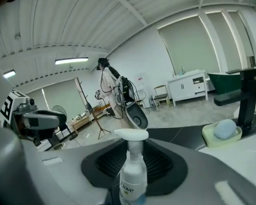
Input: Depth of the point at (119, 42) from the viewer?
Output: The point at (119, 42) is at a depth of 239 centimetres.
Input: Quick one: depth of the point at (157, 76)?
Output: The depth of the point at (157, 76) is 233 centimetres.
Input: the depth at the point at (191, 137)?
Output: Measured from the camera, the point at (191, 137) is 19 centimetres away.
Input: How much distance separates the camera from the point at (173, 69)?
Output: The point at (173, 69) has a depth from the camera of 199 centimetres.
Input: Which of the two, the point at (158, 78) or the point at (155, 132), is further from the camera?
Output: Of the point at (158, 78) and the point at (155, 132), the one sitting further away is the point at (158, 78).
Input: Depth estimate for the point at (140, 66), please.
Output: From the viewpoint of this photo, the point at (140, 66) is 253 centimetres away.
